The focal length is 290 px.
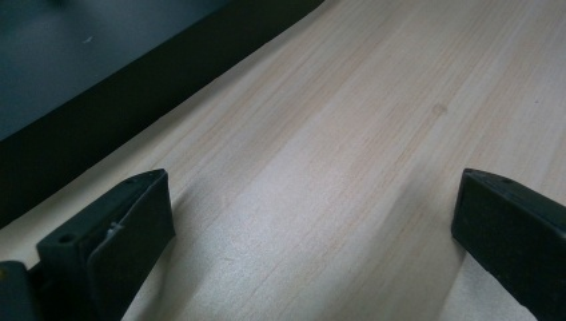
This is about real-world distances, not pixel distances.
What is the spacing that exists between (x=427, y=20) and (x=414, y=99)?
2.04 inches

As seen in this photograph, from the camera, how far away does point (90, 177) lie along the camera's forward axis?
0.342ft

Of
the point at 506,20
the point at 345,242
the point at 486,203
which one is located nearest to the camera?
the point at 486,203

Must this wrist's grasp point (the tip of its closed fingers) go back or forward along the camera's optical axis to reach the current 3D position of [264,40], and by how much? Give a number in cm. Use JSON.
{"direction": "forward", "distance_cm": 1.9}

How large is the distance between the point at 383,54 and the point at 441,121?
1.60 inches

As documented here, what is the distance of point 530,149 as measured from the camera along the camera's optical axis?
0.11m

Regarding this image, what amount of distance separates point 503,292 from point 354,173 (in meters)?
0.06

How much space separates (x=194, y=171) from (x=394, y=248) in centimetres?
7.4

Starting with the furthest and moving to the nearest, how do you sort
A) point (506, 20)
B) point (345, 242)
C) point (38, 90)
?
point (506, 20) > point (38, 90) > point (345, 242)

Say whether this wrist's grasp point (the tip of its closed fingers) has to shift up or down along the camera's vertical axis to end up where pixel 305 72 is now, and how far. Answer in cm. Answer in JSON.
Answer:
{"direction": "up", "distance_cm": 4.6}

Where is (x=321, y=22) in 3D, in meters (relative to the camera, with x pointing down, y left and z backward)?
(-0.068, -0.019, -0.142)

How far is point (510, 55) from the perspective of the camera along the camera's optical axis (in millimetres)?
133

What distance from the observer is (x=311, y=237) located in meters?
0.10

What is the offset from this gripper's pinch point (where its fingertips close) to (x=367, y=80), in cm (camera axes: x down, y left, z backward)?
(-4.2, -2.7, -1.2)

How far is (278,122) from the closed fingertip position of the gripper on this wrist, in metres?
0.03

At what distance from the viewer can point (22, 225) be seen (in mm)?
96

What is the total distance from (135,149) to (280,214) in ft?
0.20

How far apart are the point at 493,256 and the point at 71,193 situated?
0.430 feet

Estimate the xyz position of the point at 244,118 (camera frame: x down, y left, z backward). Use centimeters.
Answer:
(-1.7, 1.5, -11.6)

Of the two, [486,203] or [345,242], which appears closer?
[486,203]

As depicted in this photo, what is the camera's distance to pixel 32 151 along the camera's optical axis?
0.09 meters

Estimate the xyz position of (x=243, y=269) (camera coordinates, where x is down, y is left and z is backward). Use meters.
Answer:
(0.034, 0.012, -0.091)

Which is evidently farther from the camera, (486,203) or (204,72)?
(204,72)

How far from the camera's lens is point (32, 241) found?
0.09 meters

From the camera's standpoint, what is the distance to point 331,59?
0.429ft

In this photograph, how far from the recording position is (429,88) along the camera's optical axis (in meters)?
0.12

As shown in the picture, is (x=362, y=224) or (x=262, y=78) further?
(x=262, y=78)
